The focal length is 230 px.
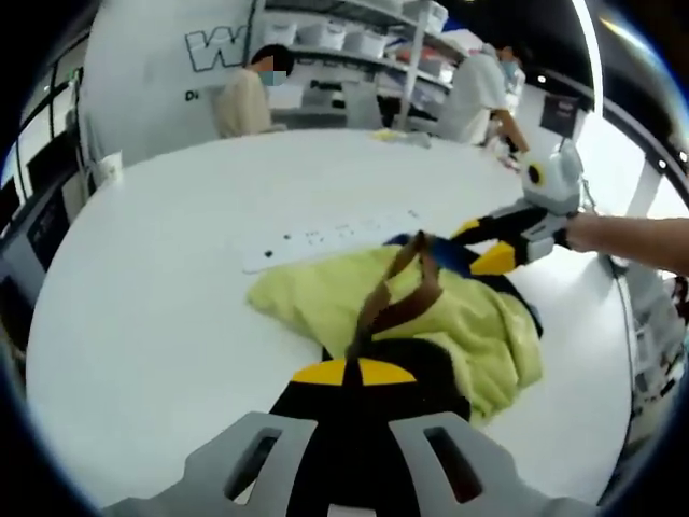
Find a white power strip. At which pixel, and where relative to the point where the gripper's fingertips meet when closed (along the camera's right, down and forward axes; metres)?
[323, 235], offset (-0.031, -0.080, 0.164)

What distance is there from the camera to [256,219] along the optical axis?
295 millimetres

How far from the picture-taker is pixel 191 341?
0.517ft

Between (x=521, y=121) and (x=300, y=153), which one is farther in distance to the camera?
(x=521, y=121)

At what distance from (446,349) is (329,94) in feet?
8.688

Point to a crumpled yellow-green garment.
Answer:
(463,323)

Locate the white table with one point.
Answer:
[140, 280]

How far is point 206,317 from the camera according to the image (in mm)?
179

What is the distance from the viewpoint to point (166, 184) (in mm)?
355

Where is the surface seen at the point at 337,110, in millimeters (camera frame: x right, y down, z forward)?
(-105, -1277, 1674)

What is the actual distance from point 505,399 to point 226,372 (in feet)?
0.750

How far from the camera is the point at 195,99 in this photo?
4.532 ft

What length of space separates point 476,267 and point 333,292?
0.460ft

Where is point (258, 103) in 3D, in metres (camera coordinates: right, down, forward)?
(-0.418, -0.713, 0.818)

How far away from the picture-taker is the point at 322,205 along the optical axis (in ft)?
1.122

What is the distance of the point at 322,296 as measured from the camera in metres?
0.191

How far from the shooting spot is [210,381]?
0.453 ft

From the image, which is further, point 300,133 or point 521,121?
point 521,121

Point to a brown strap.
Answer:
[396, 299]

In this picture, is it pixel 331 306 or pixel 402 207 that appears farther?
pixel 402 207

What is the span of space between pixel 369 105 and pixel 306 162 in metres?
1.331
